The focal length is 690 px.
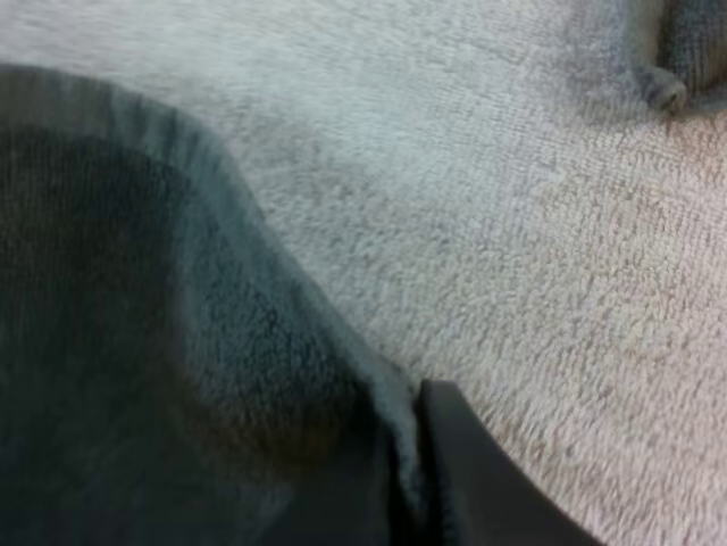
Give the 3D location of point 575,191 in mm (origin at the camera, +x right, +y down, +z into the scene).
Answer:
(62, -28, 211)

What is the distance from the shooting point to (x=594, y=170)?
21.2 centimetres

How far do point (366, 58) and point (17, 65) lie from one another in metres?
0.11

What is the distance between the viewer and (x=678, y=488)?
0.20 metres

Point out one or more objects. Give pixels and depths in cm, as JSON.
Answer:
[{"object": "crumpled towel", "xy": [670, 58], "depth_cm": 20.4}]

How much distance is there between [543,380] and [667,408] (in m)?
0.04

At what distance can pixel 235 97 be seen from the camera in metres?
0.22

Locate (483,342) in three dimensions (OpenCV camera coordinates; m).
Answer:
(0.033, 0.018, 0.207)

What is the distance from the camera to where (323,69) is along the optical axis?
0.725 ft

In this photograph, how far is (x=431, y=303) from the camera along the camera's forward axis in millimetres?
209

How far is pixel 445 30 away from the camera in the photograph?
0.22 meters

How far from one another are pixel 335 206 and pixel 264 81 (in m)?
0.05

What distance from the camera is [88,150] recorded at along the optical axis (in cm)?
22.2

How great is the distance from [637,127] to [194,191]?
0.456 ft

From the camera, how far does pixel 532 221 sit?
211 mm
